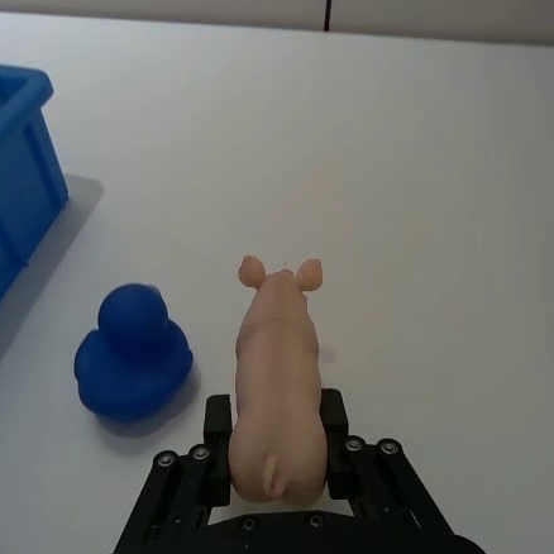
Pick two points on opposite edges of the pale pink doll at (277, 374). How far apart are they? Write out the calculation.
Real size ≈ 7.5 cm
Opposite edges: (277, 272), (277, 501)
Size in the image = 501 − 272 = 229 px
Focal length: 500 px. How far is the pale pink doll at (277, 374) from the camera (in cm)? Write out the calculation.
Distance = focal length × real size ÷ size in the image = 500 × 7.5 ÷ 229 = 16.4 cm
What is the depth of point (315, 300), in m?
0.239
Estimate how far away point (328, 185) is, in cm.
29.9
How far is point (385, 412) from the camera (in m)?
0.199
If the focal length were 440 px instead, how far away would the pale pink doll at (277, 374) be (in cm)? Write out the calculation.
Distance = focal length × real size ÷ size in the image = 440 × 7.5 ÷ 229 = 14.4 cm
